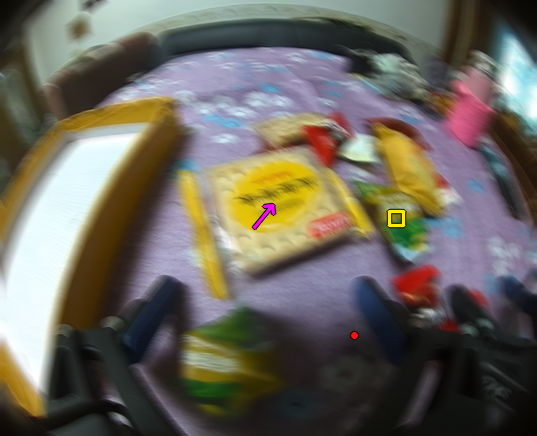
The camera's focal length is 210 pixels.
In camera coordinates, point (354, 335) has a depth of 0.094 meters.
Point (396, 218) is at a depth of 0.105 meters.
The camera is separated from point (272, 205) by 0.114 meters.
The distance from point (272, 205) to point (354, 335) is 0.087 meters.
